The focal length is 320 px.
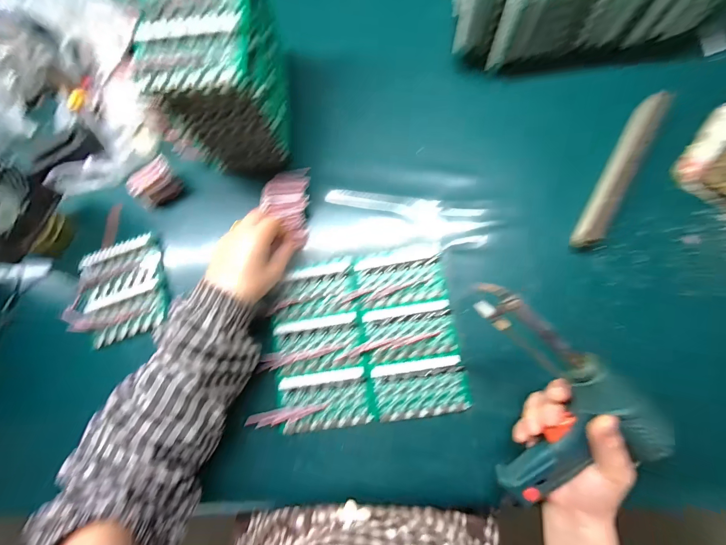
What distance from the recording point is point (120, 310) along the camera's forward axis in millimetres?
407

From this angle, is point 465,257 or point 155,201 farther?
point 155,201

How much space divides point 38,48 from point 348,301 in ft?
1.95

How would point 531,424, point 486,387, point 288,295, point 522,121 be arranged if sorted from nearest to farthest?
point 531,424 → point 486,387 → point 288,295 → point 522,121

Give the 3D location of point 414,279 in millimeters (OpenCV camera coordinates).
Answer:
(62, 8, 383)

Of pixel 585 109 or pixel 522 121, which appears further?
pixel 522 121

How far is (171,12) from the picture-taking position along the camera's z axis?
28.6 cm

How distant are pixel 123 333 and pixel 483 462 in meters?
0.45

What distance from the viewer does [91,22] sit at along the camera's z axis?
436 mm

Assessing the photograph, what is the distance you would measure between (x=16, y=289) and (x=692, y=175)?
33.88 inches

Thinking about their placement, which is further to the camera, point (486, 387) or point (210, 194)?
point (210, 194)

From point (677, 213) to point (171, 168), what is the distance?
626 mm

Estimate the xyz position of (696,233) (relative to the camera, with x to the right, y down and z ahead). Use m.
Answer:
(0.382, -0.044, 0.363)

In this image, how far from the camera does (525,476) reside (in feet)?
0.95

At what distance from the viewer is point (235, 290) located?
31.4 centimetres

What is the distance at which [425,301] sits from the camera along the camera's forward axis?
37.6 cm

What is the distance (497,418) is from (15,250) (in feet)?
2.04

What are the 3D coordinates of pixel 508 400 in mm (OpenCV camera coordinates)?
(154, 135, 336)

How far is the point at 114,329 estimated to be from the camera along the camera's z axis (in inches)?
15.71

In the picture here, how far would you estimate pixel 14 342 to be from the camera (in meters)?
0.43

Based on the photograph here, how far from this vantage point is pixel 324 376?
1.205 feet

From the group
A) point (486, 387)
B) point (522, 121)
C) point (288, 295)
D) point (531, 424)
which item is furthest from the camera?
point (522, 121)

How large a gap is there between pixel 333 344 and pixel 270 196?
20.0cm
